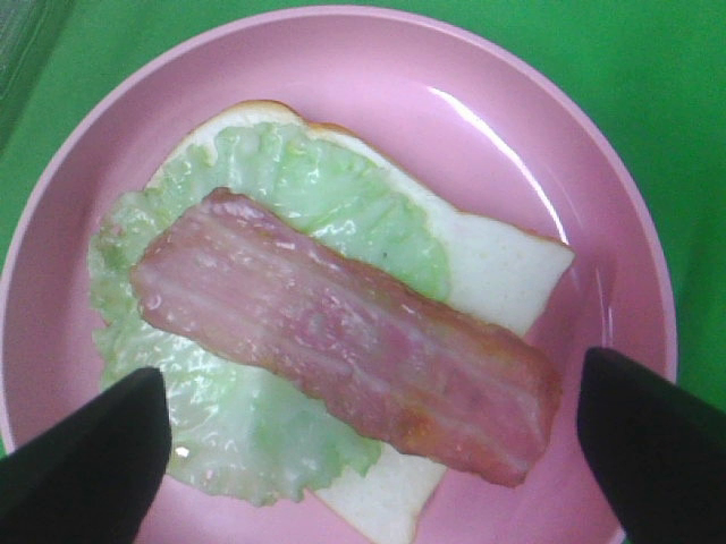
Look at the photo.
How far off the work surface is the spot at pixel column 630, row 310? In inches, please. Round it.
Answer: 1 inch
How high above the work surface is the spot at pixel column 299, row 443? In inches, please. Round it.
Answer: 1 inch
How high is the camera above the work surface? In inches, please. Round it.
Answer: 8 inches
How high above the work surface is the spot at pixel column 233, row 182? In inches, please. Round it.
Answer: 1 inch
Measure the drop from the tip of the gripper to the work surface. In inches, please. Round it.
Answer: 3 inches
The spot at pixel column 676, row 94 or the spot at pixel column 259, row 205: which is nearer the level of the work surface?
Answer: The spot at pixel column 676, row 94
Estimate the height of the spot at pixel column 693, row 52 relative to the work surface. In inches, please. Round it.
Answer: 0 inches
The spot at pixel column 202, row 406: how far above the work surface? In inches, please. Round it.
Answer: 1 inch
